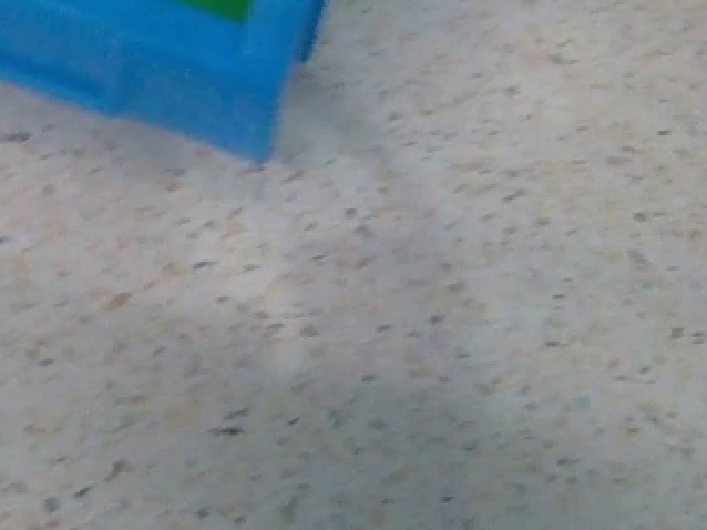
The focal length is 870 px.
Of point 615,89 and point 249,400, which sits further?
point 615,89

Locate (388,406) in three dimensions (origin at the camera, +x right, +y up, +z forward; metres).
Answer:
(0.009, -0.035, 0.223)

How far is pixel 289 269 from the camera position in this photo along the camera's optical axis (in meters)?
0.237

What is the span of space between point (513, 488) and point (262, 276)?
8.3 centimetres

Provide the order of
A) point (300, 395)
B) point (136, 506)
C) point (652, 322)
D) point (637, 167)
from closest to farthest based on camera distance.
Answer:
1. point (136, 506)
2. point (300, 395)
3. point (652, 322)
4. point (637, 167)

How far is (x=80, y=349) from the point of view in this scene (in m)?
0.213

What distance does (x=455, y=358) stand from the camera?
0.770 feet

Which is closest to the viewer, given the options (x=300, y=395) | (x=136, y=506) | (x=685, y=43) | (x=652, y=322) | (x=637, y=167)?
(x=136, y=506)

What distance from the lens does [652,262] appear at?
26.6 cm

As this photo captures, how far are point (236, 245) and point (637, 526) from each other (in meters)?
0.125

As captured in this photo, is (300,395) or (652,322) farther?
(652,322)

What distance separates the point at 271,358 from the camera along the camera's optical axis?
0.223m

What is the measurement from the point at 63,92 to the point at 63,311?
55 mm

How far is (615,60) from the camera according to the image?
30.8 cm

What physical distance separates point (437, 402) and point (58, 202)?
113 millimetres

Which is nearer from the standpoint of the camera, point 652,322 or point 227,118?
point 227,118

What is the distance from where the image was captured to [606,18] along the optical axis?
1.049ft

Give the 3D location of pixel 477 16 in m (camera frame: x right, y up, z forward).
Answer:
(0.044, 0.089, 0.304)

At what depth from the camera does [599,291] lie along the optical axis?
10.07 inches

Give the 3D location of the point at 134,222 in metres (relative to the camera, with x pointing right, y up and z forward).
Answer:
(-0.059, 0.012, 0.233)

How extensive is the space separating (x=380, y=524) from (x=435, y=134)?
0.400 feet

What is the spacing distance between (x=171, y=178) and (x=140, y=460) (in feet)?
0.262

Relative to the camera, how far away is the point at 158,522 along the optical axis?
197mm
